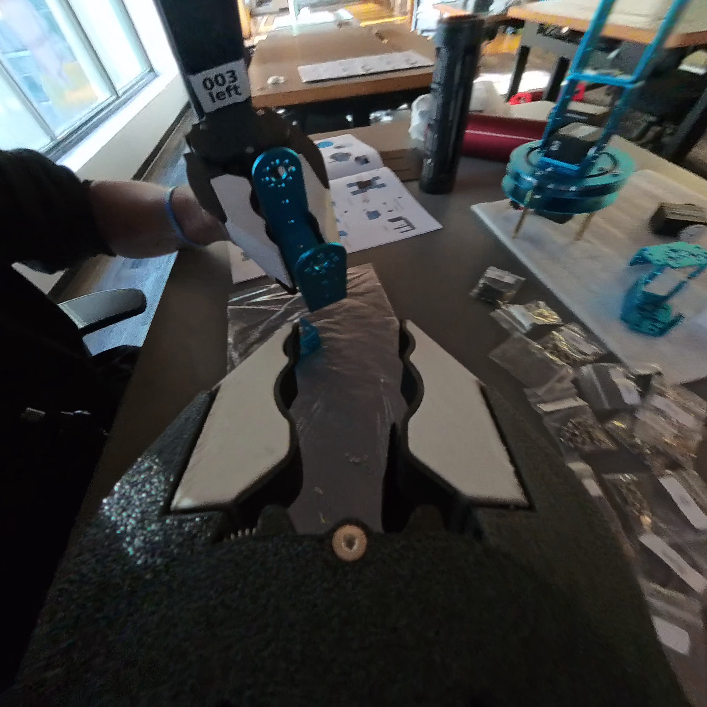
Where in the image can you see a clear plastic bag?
(344, 383)

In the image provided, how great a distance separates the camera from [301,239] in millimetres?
184

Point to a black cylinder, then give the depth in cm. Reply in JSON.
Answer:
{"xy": [447, 115], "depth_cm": 38.5}

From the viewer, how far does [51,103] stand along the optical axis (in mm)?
2146

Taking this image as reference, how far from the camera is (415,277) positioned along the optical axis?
34.9cm

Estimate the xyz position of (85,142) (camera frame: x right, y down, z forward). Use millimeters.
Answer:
(-1971, -1553, 2185)

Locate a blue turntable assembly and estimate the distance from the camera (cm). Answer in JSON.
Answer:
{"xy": [566, 179], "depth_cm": 30.6}

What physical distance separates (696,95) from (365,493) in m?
2.314

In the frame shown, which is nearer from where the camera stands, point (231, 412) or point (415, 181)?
point (231, 412)

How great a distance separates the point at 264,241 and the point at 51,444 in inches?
11.97

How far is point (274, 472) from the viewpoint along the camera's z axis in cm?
6.8

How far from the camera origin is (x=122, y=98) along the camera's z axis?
110.89 inches

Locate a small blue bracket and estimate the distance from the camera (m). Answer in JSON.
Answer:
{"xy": [309, 338], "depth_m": 0.278}

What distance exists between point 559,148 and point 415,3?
4526 millimetres

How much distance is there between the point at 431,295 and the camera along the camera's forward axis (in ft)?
1.074

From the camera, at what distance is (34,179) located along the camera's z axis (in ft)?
1.054

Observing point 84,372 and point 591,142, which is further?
point 84,372

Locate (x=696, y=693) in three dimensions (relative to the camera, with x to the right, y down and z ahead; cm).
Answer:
(16.5, 16.3, 14.3)

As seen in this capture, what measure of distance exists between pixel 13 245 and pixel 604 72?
61.0 centimetres

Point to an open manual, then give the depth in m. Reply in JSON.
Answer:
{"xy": [383, 207], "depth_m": 0.449}

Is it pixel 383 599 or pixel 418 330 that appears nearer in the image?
pixel 383 599

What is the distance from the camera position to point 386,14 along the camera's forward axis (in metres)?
4.578
